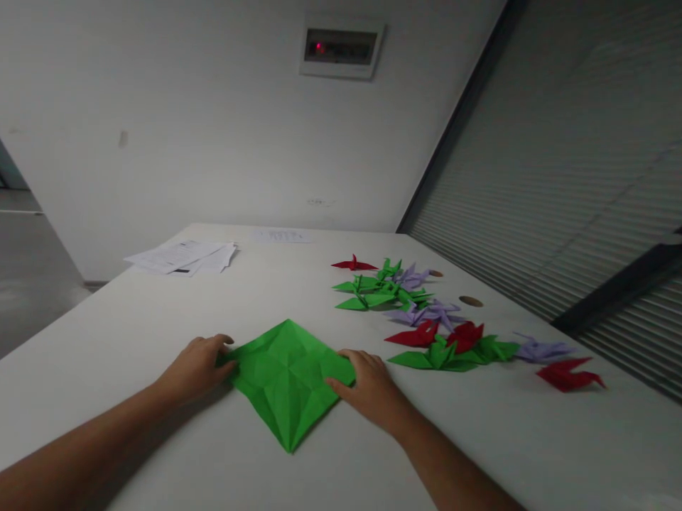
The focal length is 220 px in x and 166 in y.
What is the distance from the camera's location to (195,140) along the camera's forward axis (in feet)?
2.989

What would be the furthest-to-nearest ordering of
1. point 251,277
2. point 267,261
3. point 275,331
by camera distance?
point 267,261 > point 251,277 > point 275,331

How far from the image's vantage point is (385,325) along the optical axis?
0.593m

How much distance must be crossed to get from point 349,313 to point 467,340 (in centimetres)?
24.0

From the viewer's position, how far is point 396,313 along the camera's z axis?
600 mm

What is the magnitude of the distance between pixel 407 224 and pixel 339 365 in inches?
44.15

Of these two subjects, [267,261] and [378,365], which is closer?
[378,365]

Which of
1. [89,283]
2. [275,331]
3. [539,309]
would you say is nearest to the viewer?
[275,331]

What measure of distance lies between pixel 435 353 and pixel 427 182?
3.518 feet

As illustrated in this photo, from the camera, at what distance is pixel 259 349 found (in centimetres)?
41.0

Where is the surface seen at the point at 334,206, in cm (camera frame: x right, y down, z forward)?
(-4.3, -34.5, 123.2)

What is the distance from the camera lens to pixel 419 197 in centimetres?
129.4

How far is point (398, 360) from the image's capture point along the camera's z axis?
1.587 feet

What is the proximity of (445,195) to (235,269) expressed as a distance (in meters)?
1.076

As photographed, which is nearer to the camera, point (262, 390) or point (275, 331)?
point (262, 390)

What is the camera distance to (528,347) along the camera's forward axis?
1.926ft

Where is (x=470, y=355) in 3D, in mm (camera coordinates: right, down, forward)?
(243, 267, 540)

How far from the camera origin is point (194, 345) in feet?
1.069

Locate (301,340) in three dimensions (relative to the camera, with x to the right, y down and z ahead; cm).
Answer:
(-8.3, 23.3, 45.8)

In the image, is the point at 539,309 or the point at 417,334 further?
the point at 539,309

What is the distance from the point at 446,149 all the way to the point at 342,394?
1.321 m

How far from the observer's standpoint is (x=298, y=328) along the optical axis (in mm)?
481

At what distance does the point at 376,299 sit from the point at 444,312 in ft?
0.506
